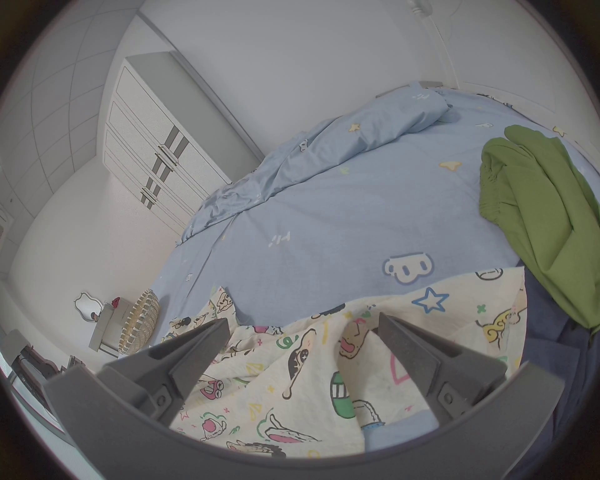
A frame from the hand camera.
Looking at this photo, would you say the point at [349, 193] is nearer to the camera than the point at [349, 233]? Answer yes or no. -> No
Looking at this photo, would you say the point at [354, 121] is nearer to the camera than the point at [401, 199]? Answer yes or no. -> No
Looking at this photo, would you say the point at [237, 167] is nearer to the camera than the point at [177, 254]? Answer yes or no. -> No
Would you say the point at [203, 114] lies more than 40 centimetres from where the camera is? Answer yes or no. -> Yes
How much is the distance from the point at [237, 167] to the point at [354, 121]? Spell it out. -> One hundred fifteen centimetres
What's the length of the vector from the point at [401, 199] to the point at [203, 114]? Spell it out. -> One hundred fifty-eight centimetres
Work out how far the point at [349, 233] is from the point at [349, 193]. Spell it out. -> Ten centimetres
